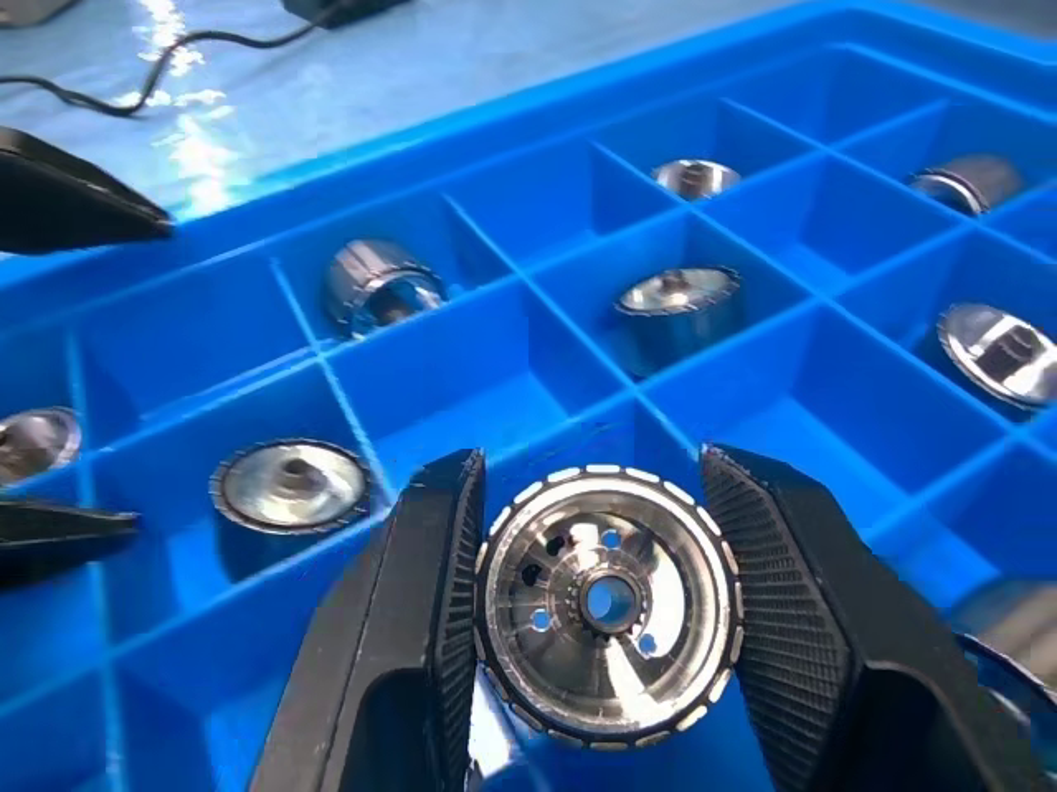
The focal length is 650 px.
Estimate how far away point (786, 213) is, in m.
0.210
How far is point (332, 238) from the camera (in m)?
0.191
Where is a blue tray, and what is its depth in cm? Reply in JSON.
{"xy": [137, 685], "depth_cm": 11.7}
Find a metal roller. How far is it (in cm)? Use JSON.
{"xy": [611, 634], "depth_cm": 8.1}
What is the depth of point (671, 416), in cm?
15.9
